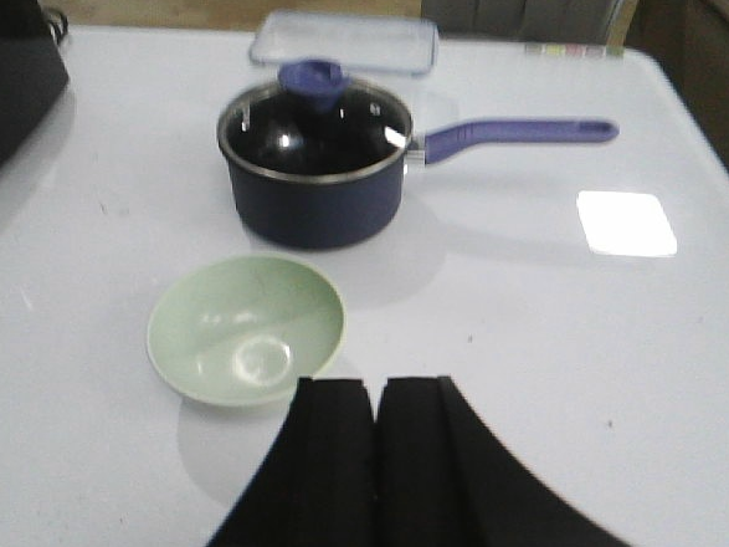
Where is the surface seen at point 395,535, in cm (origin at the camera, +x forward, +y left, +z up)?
(8.2, -0.4, -3.5)

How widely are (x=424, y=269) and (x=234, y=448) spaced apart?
0.731 feet

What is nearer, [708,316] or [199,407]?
[199,407]

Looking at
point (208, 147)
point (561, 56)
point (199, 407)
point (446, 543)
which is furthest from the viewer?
point (561, 56)

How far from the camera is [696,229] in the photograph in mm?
589

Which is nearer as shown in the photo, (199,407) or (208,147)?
(199,407)

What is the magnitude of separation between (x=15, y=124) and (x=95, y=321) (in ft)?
0.855

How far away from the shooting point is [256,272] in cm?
48.0

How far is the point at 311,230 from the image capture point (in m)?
0.527

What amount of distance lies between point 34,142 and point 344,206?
373mm

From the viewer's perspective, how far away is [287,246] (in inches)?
21.89

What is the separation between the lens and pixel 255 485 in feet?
0.290

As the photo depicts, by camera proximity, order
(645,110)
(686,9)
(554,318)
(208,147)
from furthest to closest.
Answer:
(686,9) > (645,110) > (208,147) > (554,318)

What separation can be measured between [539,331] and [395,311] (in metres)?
0.118

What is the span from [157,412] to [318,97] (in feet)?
0.890

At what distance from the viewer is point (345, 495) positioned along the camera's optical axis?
0.282ft

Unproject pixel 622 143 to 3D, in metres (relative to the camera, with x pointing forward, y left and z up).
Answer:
(0.686, -0.289, 0.145)

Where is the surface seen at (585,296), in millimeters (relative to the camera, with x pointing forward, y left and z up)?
(526, -189, -19)

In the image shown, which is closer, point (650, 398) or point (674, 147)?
point (650, 398)

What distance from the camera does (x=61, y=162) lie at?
2.068 feet

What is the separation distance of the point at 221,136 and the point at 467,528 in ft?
1.585

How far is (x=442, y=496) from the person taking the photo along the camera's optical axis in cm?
8.9

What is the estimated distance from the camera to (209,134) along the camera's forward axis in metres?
0.674
